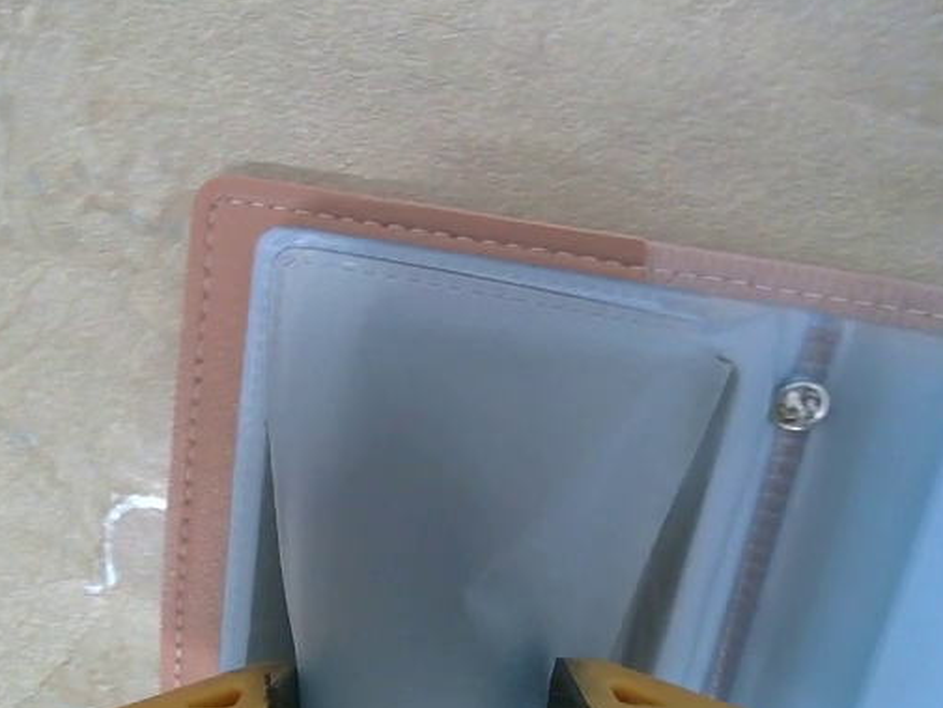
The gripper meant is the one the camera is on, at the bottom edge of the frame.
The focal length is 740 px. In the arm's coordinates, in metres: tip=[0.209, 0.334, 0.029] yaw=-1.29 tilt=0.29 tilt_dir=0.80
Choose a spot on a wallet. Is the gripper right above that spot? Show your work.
Wallet: at (484, 447)
Spot straight below the gripper: (433, 677)
Error right in the image ≈ 0.006 m
Error up in the image ≈ 0.031 m
Image right, in the arm's axes = (cos(yaw), sin(yaw)) = (cos(-1.29), sin(-1.29)) = (0.277, -0.961)
Image up, in the arm's axes = (-sin(yaw), cos(yaw)) = (0.961, 0.277)
Move = error right · image right + error up · image up = 0.006 · (0.277, -0.961) + 0.031 · (0.961, 0.277) = (0.031, 0.003) m
Target = tip + move = (0.209, 0.334) + (0.031, 0.003) = (0.240, 0.337) m
Distance to move = √(0.031² + 0.003²) = 0.031 m
Lined up (within 0.02 m)? 0.031 ≥ 0.02, so no
